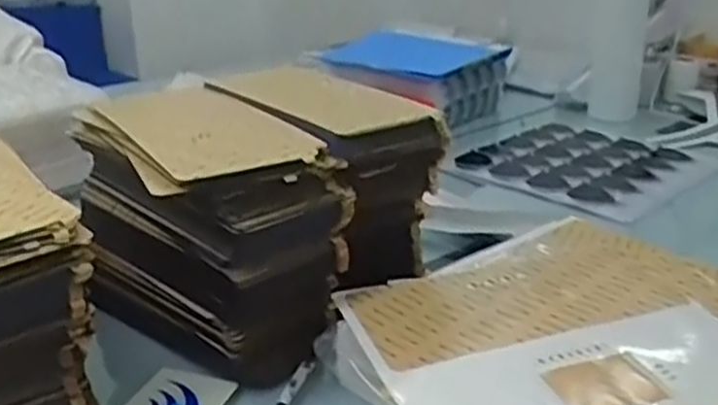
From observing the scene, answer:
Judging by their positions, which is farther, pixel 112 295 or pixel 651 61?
pixel 651 61

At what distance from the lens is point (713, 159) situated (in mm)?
1217

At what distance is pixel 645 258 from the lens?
0.759 metres

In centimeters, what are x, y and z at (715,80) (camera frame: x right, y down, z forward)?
(72.2, -24.8, 153.0)

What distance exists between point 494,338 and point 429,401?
110mm

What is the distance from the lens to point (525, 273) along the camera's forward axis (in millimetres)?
734

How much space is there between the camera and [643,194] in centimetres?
107.8

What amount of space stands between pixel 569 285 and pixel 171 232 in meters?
0.376

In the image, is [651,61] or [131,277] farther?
[651,61]

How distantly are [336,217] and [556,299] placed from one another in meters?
0.215

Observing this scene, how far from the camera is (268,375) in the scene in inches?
27.28

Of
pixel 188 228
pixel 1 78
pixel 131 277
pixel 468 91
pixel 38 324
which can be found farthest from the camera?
pixel 468 91

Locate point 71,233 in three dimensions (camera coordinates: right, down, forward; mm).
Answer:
(-225, 24, 588)

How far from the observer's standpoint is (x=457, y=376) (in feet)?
1.893

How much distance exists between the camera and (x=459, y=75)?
1404 mm

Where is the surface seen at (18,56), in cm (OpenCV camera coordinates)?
(-77.1, -33.0, 170.4)

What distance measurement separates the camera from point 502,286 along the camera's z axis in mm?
716

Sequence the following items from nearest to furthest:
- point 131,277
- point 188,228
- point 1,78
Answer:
point 188,228 → point 131,277 → point 1,78

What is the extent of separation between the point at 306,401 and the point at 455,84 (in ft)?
2.916

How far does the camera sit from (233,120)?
0.753 m

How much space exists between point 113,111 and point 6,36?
43.66 inches

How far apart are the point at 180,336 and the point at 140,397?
6.7 cm

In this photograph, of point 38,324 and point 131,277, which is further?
point 131,277
